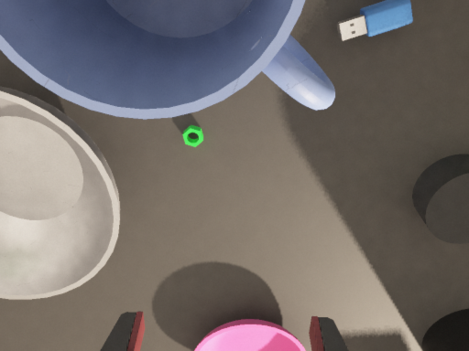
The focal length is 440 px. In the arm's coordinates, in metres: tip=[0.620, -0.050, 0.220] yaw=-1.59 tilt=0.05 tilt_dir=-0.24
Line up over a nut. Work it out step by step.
Nut: at (193, 141)
Spot straight below the gripper: (230, 140)
Offset right in the picture ≈ -0.020 m
Offset up in the picture ≈ 0.001 m
Picture right, in the arm's axes = (cos(yaw), sin(yaw)) = (cos(-1.59), sin(-1.59)) = (-0.019, -1.000)
Picture up, in the arm's axes = (-sin(yaw), cos(yaw)) = (1.000, -0.019)
Move = offset right × picture right + offset up × picture up = -0.020 × (-0.019, -1.000) + 0.001 × (1.000, -0.019) = (0.001, 0.020) m
New position = tip + move = (0.620, -0.050) + (0.001, 0.020) = (0.621, -0.030) m
Distance to move = √(0.001² + 0.020²) = 0.02002 m
Lined up before moving (within 0.02 m)? 0.02002 ≥ 0.02, so no
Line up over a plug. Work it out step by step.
Plug: at (376, 19)
Spot straight below the gripper: (230, 140)
Offset right in the picture ≈ 0.065 m
Offset up in the picture ≈ 0.067 m
Picture right, in the arm's axes = (cos(yaw), sin(yaw)) = (cos(-1.59), sin(-1.59)) = (-0.019, -1.000)
Picture up, in the arm's axes = (-sin(yaw), cos(yaw)) = (1.000, -0.019)
Move = offset right × picture right + offset up × picture up = 0.065 × (-0.019, -1.000) + 0.067 × (1.000, -0.019) = (0.066, -0.066) m
New position = tip + move = (0.620, -0.050) + (0.066, -0.066) = (0.686, -0.116) m
Distance to move = √(0.066² + (-0.066)²) = 0.093 m
Lined up before moving (within 0.02 m)? 0.093 ≥ 0.02, so no
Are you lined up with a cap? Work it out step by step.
Cap: at (445, 198)
Spot straight below the gripper: (230, 140)
Offset right in the picture ≈ 0.115 m
Offset up in the picture ≈ -0.021 m
Picture right, in the arm's axes = (cos(yaw), sin(yaw)) = (cos(-1.59), sin(-1.59)) = (-0.019, -1.000)
Picture up, in the arm's axes = (-sin(yaw), cos(yaw)) = (1.000, -0.019)
Move = offset right × picture right + offset up × picture up = 0.115 × (-0.019, -1.000) + (-0.021) × (1.000, -0.019) = (-0.023, -0.115) m
New position = tip + move = (0.620, -0.050) + (-0.023, -0.115) = (0.597, -0.165) m
Distance to move = √((-0.023)² + (-0.115)²) = 0.117 m
Lined up (within 0.02 m)? 0.117 ≥ 0.02, so no
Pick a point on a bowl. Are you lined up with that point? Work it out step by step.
Bowl: at (50, 200)
Spot straight below the gripper: (230, 140)
Offset right in the picture ≈ -0.103 m
Offset up in the picture ≈ -0.040 m
Picture right, in the arm's axes = (cos(yaw), sin(yaw)) = (cos(-1.59), sin(-1.59)) = (-0.019, -1.000)
Picture up, in the arm's axes = (-sin(yaw), cos(yaw)) = (1.000, -0.019)
Move = offset right × picture right + offset up × picture up = -0.103 × (-0.019, -1.000) + (-0.040) × (1.000, -0.019) = (-0.038, 0.104) m
New position = tip + move = (0.620, -0.050) + (-0.038, 0.104) = (0.582, 0.054) m
Distance to move = √((-0.038)² + 0.104²) = 0.111 m
Lined up (within 0.02 m)? 0.111 ≥ 0.02, so no
